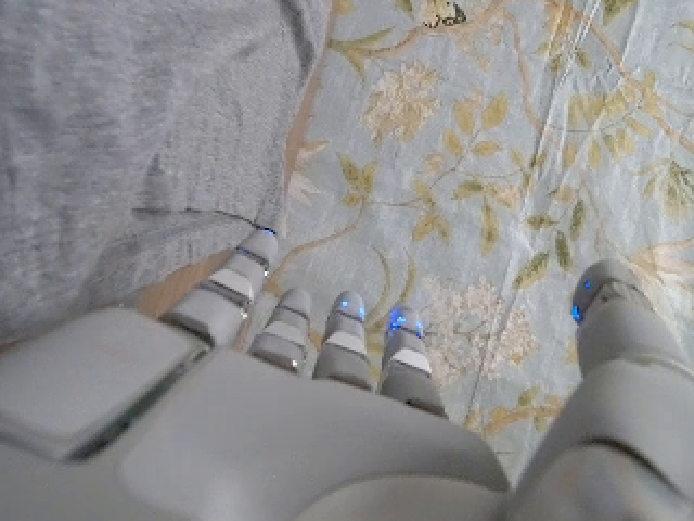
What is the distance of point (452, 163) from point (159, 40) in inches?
14.69

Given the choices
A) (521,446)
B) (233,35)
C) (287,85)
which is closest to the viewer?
(233,35)

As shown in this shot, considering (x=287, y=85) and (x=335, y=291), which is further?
(x=335, y=291)

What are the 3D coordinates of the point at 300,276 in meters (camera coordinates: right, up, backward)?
(-0.045, -0.016, -0.499)

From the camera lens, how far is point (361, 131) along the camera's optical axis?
509mm

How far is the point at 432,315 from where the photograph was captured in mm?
489

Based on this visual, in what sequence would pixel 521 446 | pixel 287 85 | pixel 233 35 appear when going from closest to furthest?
1. pixel 233 35
2. pixel 287 85
3. pixel 521 446

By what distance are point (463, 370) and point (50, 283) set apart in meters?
0.409

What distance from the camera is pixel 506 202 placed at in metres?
0.495

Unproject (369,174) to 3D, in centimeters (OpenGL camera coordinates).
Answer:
(2.6, 8.3, -50.5)

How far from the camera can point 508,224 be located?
49.3 cm

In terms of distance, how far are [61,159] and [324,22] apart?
11.29 inches

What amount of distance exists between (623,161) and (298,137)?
1.134 ft

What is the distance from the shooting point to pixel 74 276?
0.146 meters

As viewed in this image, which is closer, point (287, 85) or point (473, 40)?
point (287, 85)

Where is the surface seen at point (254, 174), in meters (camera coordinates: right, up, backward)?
(-0.065, 0.057, -0.355)

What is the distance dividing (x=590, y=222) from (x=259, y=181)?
34.5cm

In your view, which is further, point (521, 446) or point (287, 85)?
point (521, 446)

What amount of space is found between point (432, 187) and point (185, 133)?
313 millimetres

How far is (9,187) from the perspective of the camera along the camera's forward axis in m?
0.126

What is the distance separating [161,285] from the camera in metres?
0.269

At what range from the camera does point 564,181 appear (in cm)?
49.4

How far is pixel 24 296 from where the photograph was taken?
0.133 m
